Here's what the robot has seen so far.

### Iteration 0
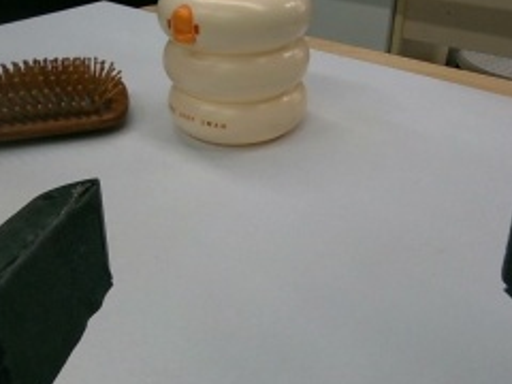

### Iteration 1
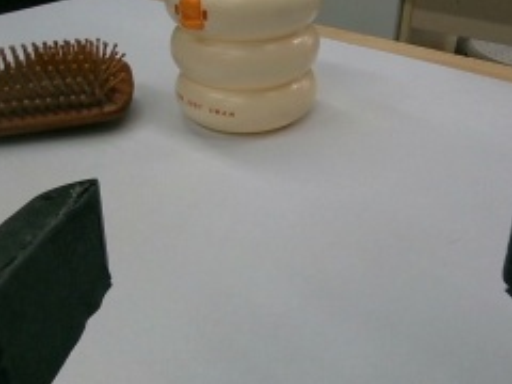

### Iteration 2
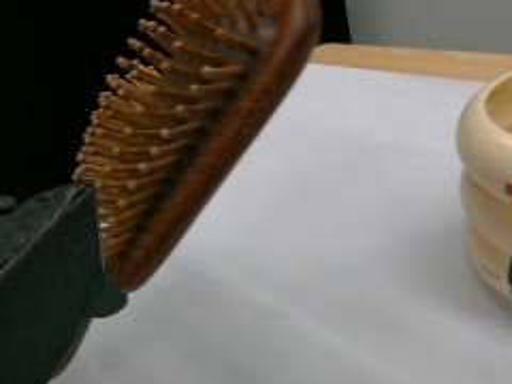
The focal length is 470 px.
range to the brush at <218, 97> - 0.131m
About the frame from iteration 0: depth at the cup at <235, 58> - 0.285m
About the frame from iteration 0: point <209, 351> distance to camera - 0.191m
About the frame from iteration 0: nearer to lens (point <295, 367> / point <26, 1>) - point <295, 367>
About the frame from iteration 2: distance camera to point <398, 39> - 1.607m
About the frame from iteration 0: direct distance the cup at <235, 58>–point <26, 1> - 1.397m
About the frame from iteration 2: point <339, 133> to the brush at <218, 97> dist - 0.305m
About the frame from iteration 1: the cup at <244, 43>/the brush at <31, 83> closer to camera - the cup
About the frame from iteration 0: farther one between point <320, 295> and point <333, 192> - point <333, 192>
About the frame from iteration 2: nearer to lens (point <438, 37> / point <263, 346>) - point <263, 346>
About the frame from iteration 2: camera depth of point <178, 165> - 0.143m
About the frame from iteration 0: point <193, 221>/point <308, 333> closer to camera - point <308, 333>
